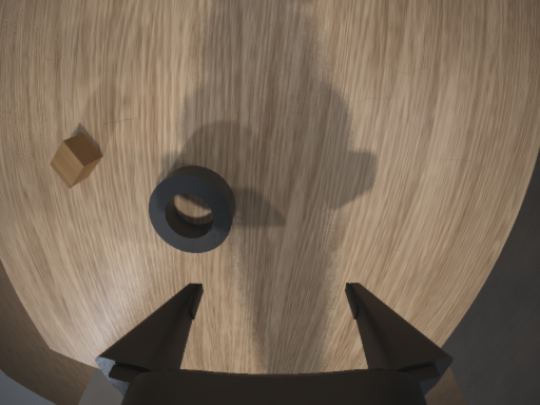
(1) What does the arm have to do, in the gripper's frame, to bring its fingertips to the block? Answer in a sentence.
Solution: The end effector reaches the block with its fingertips after moving 0.129m left, 0.064m up and 0.032m forward.
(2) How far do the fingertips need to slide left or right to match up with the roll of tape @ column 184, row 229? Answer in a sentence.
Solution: Compared with the fingertips, the roll of tape sits off to the side by 0.061m left.
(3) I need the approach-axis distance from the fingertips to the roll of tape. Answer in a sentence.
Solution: Looking down the gripper's axis, the fingertips are behind the roll of tape by 0.049m.
